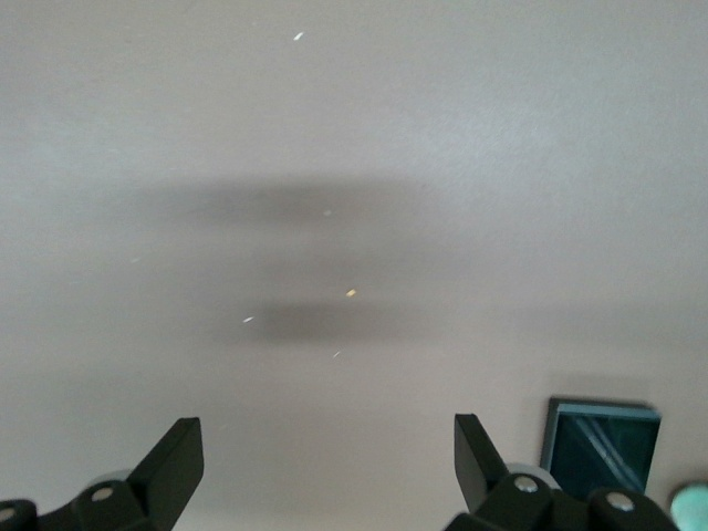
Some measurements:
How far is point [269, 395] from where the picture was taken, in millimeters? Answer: Around 337 millimeters.
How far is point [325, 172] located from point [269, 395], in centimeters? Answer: 17.9 centimeters
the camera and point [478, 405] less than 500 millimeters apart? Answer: yes
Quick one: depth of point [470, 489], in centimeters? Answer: Roughly 12.7 centimeters.
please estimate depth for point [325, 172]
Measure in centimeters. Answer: I'd say 29.6 centimeters.
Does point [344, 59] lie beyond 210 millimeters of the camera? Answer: yes
